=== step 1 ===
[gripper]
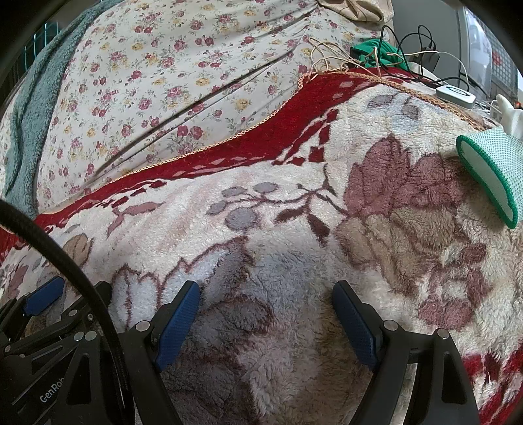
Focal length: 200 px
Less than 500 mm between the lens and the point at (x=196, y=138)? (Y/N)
Y
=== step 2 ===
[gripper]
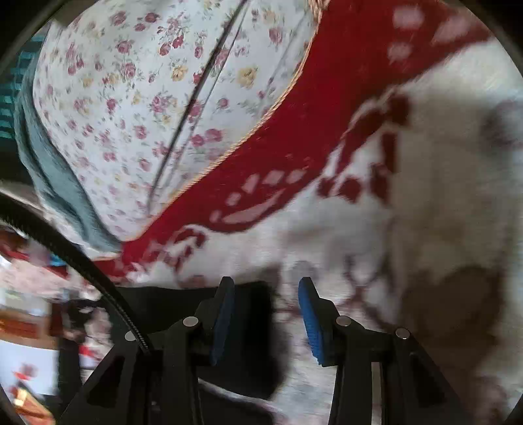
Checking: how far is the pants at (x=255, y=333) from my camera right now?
137 mm
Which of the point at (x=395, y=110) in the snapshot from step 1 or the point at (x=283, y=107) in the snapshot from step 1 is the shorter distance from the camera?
the point at (x=395, y=110) in the snapshot from step 1
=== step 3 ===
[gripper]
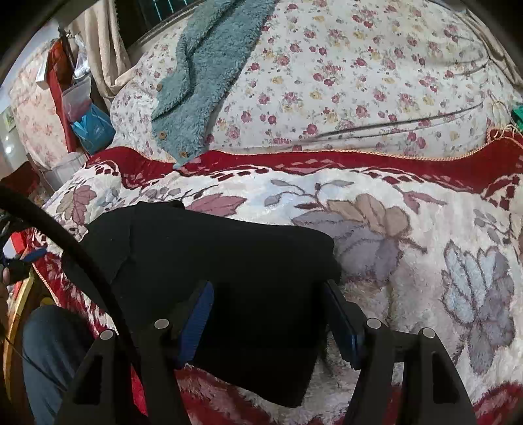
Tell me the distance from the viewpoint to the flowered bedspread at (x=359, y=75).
304 mm
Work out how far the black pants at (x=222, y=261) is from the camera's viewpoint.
136 mm
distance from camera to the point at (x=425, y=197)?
202 mm
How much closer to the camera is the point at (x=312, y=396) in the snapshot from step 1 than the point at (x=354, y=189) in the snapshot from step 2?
66 mm
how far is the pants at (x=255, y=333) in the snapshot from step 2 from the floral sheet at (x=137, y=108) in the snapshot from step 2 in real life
328 mm
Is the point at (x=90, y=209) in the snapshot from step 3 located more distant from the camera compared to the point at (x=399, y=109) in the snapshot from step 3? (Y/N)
Y
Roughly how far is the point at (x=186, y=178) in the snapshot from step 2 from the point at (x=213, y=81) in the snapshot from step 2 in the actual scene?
159 mm
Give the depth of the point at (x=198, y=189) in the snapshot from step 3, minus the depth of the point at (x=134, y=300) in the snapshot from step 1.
210 mm
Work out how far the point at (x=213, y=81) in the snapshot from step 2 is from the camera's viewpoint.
172 mm
